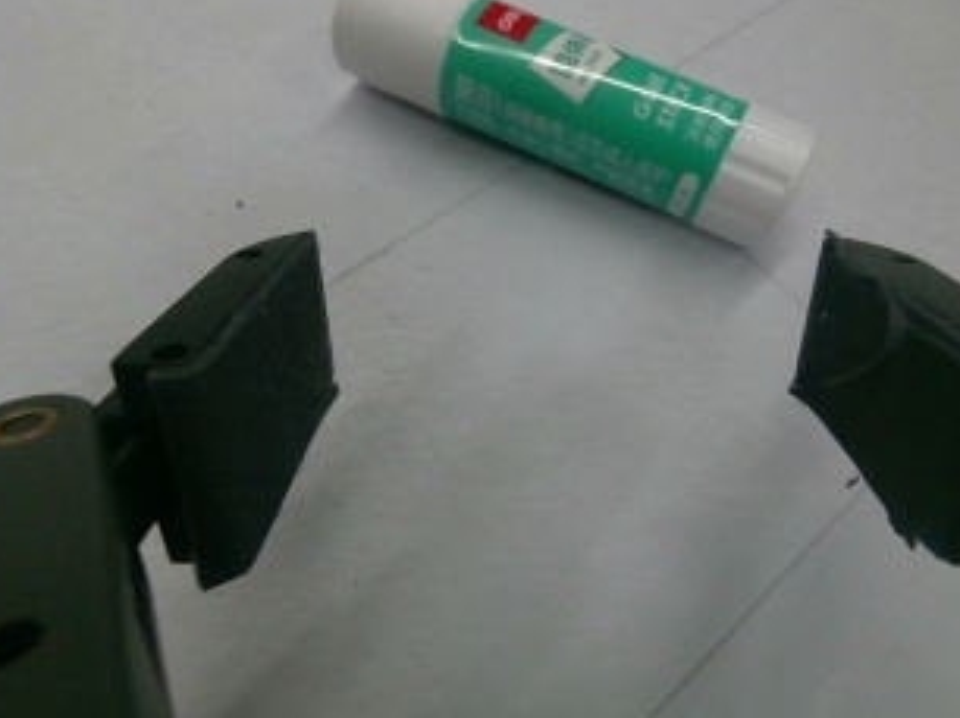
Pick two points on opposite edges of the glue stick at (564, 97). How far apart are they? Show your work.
Actual size ≈ 2.4 cm
Endpoints: (540, 155), (590, 37)
Apparent size = √((590 - 540)² + (155 - 37)²) = 128 px
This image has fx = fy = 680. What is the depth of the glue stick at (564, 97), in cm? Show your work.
Distance = focal length × actual size / apparent size = 680 × 2.4 / 128 = 12.8 cm
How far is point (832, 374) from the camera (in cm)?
10.0
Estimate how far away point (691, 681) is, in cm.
10.6
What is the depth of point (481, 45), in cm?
12.9
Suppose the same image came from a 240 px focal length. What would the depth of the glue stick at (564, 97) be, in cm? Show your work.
Distance = focal length × actual size / apparent size = 240 × 2.4 / 128 = 4.5 cm
